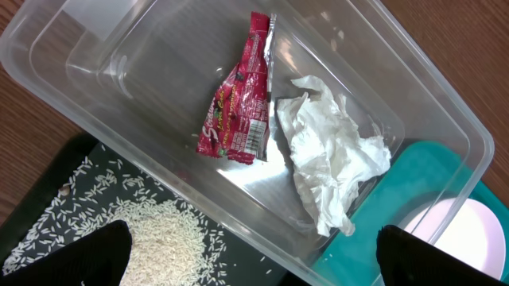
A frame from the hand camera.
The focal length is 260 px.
sideways move to the red wrapper:
left 0.018 m
finger-to-white napkin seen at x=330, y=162 gap:
0.180 m
depth to the red wrapper:
0.249 m
